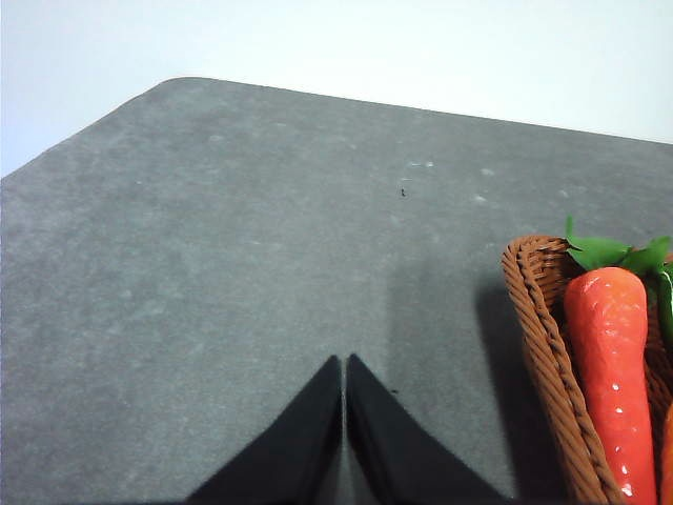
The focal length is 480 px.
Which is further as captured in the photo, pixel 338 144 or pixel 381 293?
pixel 338 144

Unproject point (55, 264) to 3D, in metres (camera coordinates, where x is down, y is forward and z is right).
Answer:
(0.009, 0.328, -0.201)

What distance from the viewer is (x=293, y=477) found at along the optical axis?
0.238 ft

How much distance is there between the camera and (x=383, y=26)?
0.660 meters

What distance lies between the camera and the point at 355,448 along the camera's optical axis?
96 millimetres

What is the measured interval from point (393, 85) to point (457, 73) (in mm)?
93

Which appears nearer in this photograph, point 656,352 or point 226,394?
point 226,394

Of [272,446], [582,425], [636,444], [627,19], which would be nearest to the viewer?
[272,446]

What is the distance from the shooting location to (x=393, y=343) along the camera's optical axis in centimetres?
30.4

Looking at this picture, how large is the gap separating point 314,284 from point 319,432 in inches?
10.20

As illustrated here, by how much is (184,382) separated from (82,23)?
2.140 ft

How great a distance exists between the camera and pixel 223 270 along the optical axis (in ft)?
1.129

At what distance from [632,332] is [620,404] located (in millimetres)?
40

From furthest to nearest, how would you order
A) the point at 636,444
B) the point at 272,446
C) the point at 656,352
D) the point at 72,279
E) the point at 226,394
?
the point at 72,279 > the point at 656,352 > the point at 226,394 > the point at 636,444 > the point at 272,446

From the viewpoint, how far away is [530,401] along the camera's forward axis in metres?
0.277

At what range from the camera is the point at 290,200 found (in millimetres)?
441

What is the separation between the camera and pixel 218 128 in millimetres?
565

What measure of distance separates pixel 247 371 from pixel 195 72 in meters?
0.585

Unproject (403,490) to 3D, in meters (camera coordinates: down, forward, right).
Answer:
(0.035, 0.069, 0.008)

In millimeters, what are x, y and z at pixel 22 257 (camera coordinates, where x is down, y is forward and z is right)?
(4, 331, -225)

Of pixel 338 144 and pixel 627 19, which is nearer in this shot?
pixel 338 144

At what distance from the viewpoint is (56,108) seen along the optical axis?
2.446 feet

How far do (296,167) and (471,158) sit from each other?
0.726 ft
